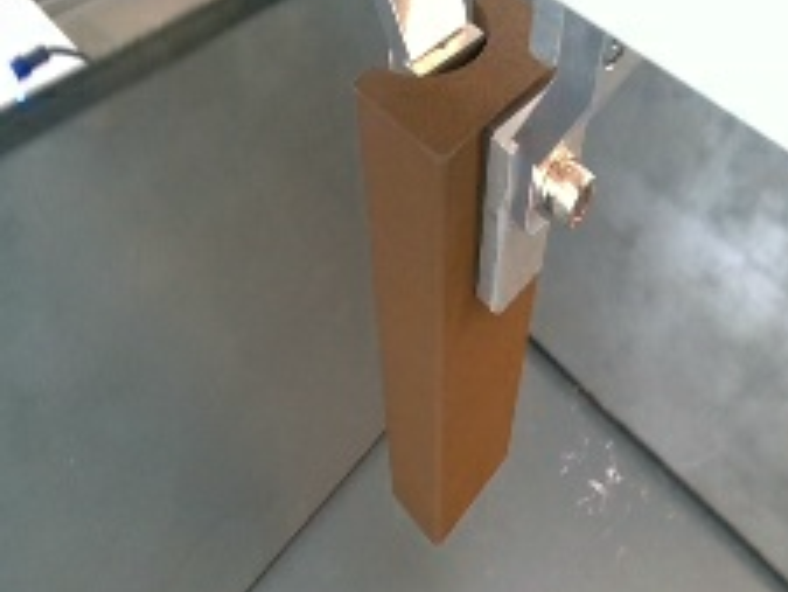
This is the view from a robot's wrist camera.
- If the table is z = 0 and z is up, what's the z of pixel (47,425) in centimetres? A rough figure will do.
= 10
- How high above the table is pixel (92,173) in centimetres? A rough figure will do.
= 15
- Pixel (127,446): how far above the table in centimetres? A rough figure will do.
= 8
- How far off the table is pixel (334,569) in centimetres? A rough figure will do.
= 0
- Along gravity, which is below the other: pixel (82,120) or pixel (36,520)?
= pixel (36,520)
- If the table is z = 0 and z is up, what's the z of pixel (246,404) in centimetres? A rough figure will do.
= 6
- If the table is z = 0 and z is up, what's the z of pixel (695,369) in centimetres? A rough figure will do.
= 5
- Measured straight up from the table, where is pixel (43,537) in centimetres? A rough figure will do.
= 8
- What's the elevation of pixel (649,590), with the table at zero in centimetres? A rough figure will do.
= 0
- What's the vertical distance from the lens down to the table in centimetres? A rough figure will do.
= 35
